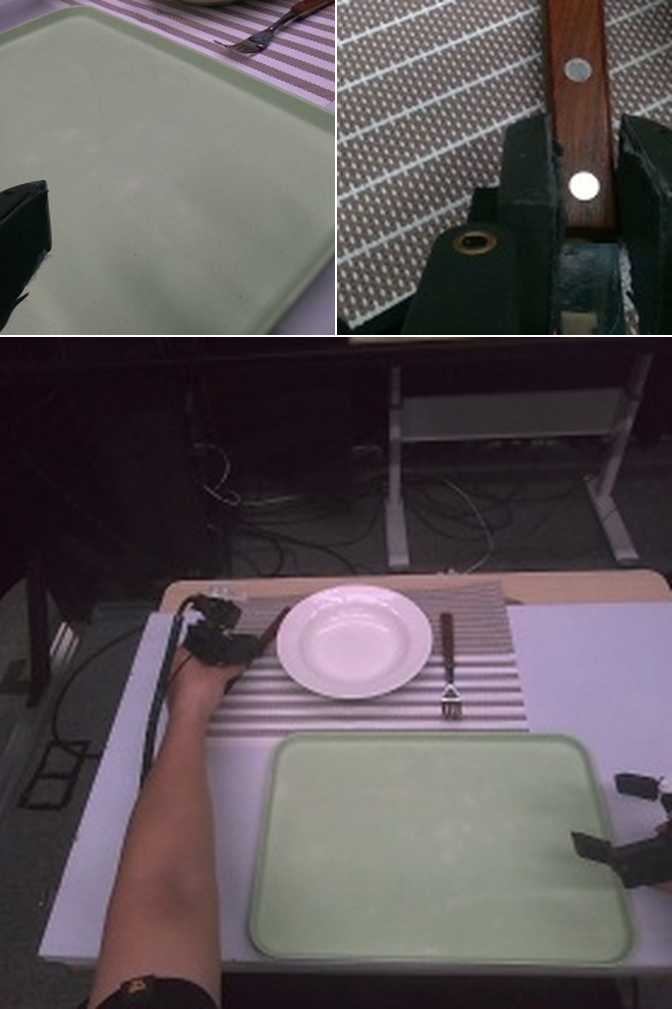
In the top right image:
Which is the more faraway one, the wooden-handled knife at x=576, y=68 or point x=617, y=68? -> point x=617, y=68
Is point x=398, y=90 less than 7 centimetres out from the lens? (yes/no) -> No.
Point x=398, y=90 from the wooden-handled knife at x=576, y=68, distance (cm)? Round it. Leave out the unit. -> 5
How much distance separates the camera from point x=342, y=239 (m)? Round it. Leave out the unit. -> 0.11
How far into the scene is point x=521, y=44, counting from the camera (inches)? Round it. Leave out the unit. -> 5
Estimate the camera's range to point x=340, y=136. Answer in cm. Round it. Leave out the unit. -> 12
